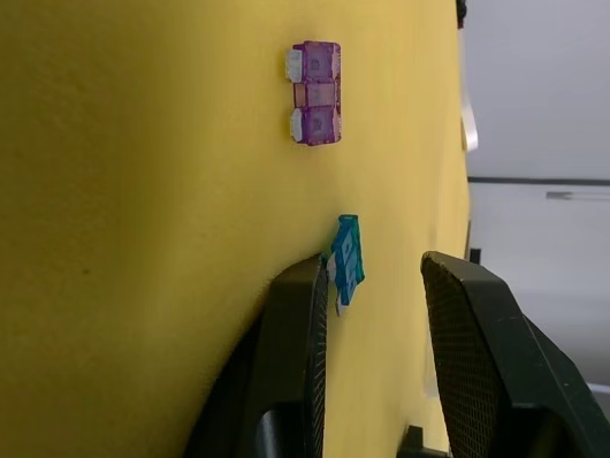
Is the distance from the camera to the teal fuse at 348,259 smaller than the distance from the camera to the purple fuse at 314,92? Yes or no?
no
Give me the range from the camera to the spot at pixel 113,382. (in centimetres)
approximately 5.4 centimetres
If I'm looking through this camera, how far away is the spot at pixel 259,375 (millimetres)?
approximately 64 millimetres
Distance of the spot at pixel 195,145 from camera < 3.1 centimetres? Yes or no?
no
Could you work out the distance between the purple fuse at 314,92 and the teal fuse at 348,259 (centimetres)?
approximately 4.2 centimetres
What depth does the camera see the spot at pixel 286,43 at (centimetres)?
approximately 8.6 centimetres
